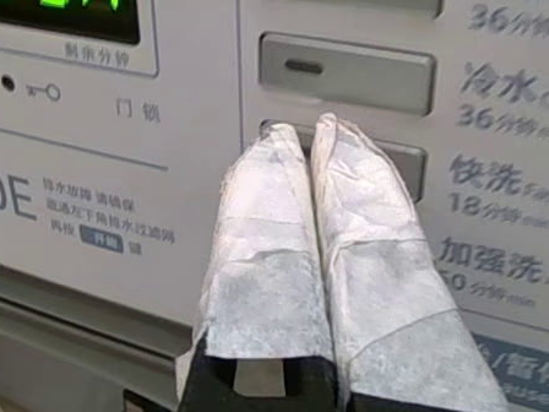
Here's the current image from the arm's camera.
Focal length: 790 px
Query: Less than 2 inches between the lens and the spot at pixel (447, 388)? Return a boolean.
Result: False
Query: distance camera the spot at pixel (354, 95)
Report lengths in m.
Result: Roughly 0.138 meters.
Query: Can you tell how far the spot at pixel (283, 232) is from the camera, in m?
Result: Roughly 0.107 meters.
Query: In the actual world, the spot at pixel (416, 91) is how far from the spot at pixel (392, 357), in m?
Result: Roughly 0.058 meters.
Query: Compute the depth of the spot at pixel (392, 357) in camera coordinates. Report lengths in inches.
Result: Roughly 3.5 inches.
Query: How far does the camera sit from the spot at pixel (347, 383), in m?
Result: Roughly 0.087 meters.
